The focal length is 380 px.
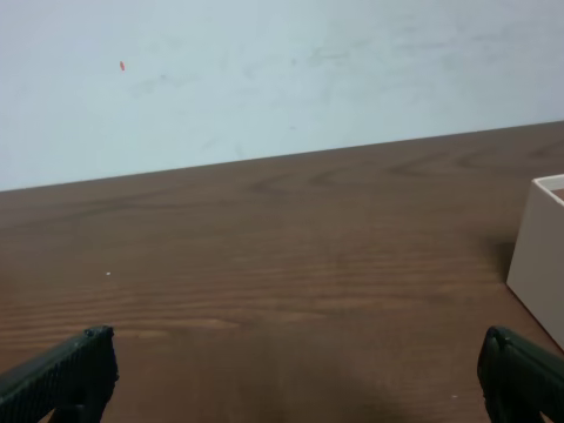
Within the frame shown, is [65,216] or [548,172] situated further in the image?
[65,216]

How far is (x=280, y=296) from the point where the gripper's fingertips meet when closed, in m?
0.252

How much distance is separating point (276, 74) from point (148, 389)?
1.386ft

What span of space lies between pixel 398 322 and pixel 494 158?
0.334 m

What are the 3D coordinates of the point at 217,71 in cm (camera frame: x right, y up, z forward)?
(-8.9, 19.5, 53.1)

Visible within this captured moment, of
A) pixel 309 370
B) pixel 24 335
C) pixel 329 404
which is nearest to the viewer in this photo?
pixel 329 404

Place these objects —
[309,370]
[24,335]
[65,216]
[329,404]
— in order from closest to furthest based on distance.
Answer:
[329,404], [309,370], [24,335], [65,216]

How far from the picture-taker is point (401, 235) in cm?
39.7

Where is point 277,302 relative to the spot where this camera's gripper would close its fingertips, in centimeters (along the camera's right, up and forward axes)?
(-0.5, -4.7, 24.3)

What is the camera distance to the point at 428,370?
26.4cm

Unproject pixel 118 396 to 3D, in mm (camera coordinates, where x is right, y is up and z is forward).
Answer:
(-119, -134, 278)

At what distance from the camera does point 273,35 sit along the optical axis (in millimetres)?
510

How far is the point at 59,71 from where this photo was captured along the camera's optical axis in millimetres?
524

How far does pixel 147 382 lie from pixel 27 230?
332 millimetres

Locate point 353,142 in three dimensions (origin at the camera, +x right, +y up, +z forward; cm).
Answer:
(11.2, 10.8, 59.6)

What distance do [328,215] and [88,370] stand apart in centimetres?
37.5

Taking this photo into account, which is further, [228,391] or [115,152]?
[115,152]

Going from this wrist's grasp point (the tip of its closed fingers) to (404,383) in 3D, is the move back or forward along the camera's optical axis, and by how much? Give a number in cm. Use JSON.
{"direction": "forward", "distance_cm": 16.3}

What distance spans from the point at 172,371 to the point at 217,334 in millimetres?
45

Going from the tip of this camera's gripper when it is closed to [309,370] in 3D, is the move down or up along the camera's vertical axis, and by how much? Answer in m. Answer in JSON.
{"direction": "down", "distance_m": 0.082}

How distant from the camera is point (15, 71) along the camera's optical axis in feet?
1.715

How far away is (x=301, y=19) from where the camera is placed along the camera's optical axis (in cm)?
50.0

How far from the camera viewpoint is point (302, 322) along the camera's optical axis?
31.5cm

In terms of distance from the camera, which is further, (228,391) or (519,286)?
(519,286)

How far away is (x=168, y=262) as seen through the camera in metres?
0.406

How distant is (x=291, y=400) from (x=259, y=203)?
0.269 m

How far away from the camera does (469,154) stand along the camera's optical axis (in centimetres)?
53.6
